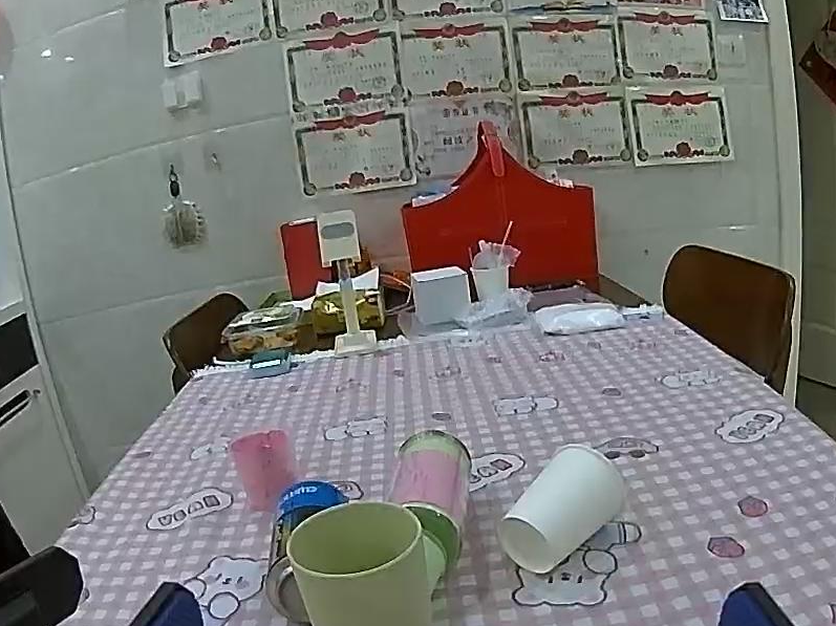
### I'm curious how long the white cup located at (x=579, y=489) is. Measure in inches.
4 inches

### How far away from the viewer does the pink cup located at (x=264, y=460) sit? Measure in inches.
23 inches

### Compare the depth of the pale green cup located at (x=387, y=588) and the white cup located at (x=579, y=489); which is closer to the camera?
the pale green cup

